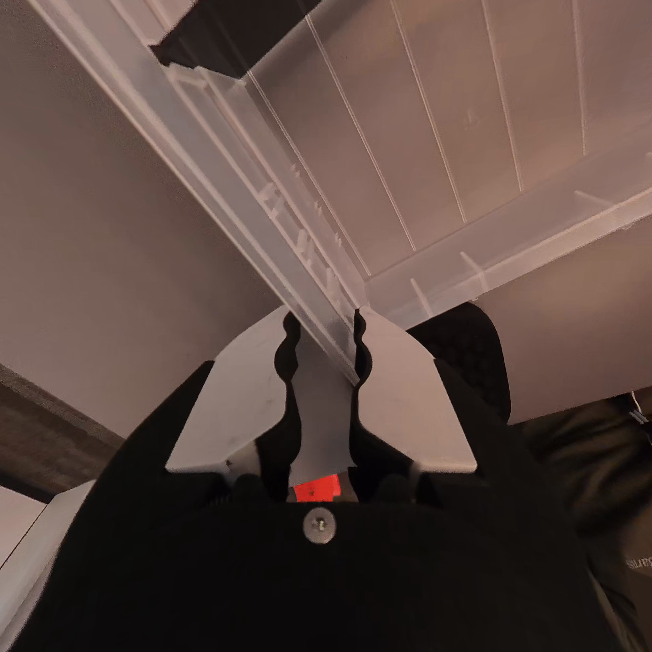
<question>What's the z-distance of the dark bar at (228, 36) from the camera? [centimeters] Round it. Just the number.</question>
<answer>10</answer>
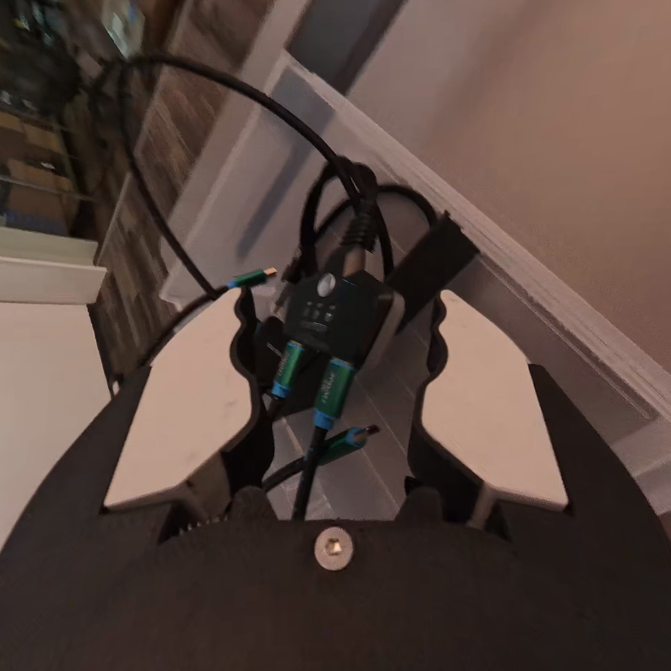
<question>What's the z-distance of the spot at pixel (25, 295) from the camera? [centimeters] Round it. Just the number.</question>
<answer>263</answer>
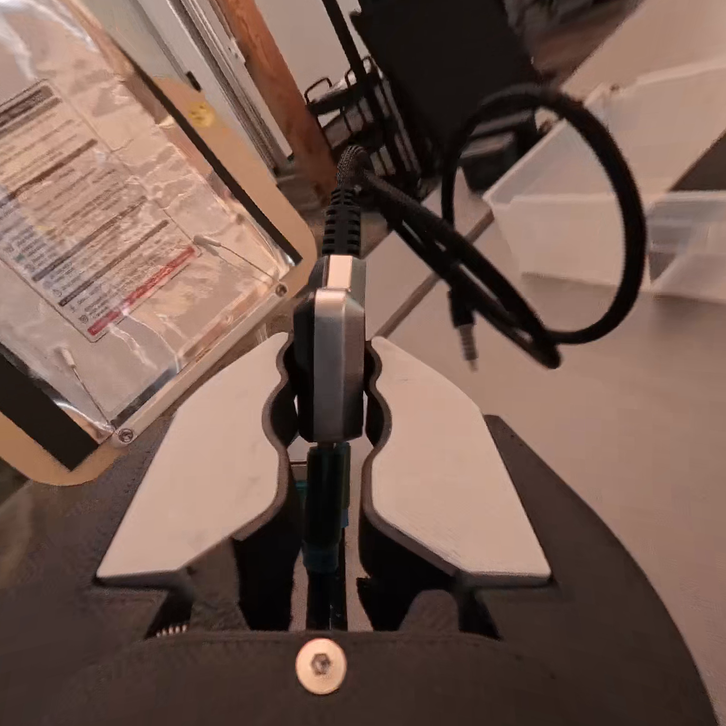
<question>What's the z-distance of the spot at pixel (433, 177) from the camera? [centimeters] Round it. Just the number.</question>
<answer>266</answer>
